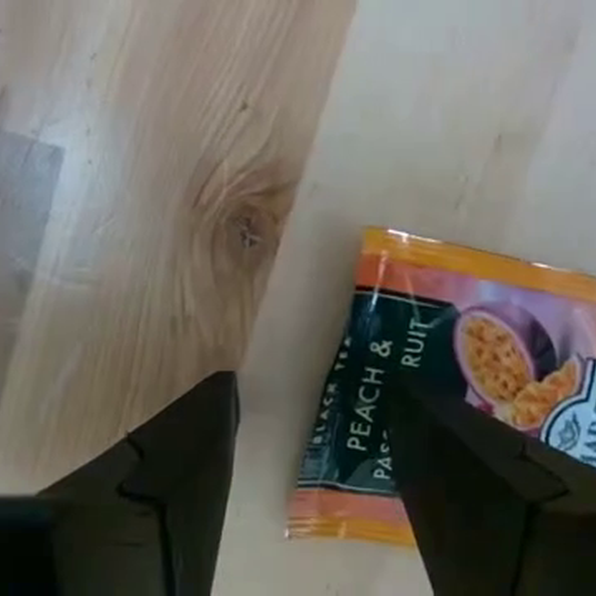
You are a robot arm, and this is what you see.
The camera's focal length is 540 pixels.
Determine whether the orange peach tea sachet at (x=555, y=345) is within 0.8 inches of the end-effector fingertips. no
